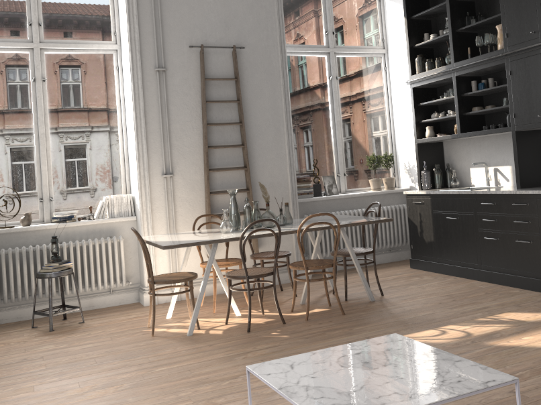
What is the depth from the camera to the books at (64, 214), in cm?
631.7
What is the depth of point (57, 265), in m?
5.75
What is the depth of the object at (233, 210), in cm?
573.8
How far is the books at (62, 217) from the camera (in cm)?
632.6
